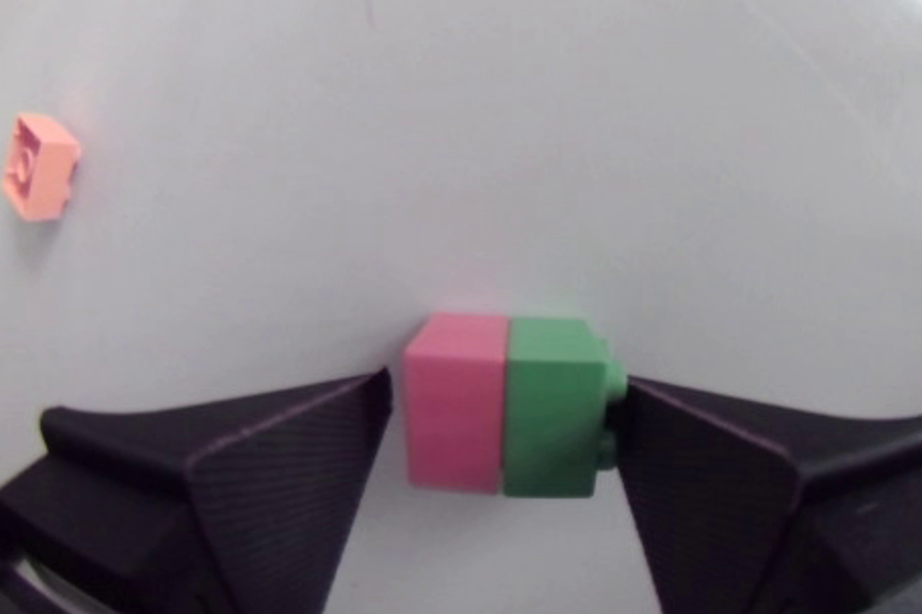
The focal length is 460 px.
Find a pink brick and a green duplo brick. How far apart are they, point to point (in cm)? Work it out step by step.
Pink brick: at (456, 353), depth ≈ 8.3 cm
Green duplo brick: at (564, 379), depth ≈ 8.0 cm
Gap in the image plane ≈ 2.0 cm
Depth gap = 8.3 − 8.0 = 0.3 cm
Total distance = √(gap in the image plane² + depth gap²) = √(2.0² + 0.3²) = 2.0 cm
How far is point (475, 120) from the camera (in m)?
0.11
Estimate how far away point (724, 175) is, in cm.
10.5
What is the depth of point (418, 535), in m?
0.12
